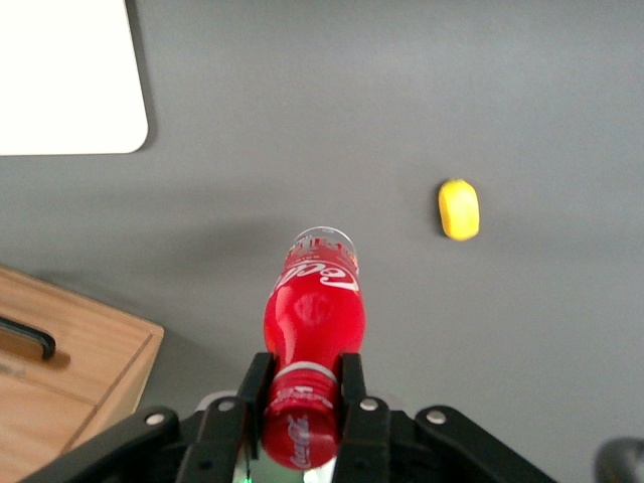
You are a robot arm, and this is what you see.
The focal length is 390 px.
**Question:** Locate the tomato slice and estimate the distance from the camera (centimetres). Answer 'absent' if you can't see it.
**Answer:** absent

**Question:** So how far away from us is the bottle in this picture (centimetres)? Answer 'absent' if you can't see it.
**Answer:** Approximately 16.1 centimetres.

**Question:** Checking: how far is pixel (x=8, y=344) from pixel (x=465, y=182) (centimetres)?
**Answer:** Around 59.0 centimetres.

**Question:** dist pixel (x=405, y=326) to pixel (x=180, y=51) (centimetres)?
**Answer:** Close to 48.7 centimetres.

